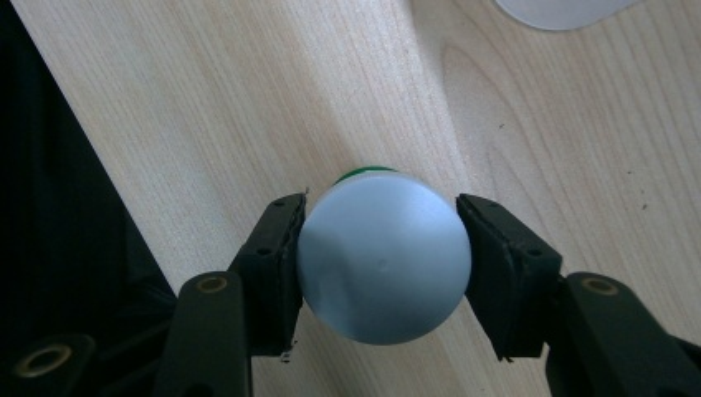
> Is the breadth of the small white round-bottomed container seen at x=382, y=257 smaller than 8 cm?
Yes.
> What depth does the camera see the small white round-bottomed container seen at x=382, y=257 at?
~7.8 cm.
